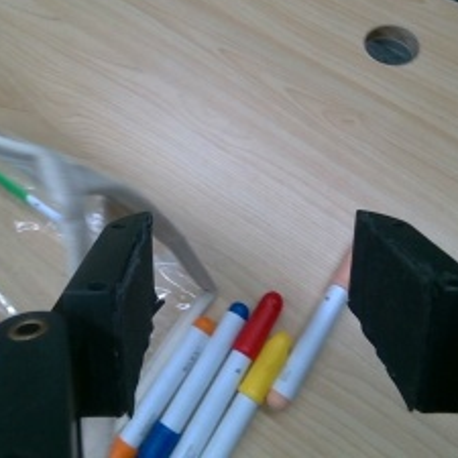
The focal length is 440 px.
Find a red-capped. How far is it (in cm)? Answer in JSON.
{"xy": [253, 334], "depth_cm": 28.8}
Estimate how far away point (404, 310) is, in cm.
7.9
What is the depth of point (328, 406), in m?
0.282
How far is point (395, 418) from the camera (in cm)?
27.7
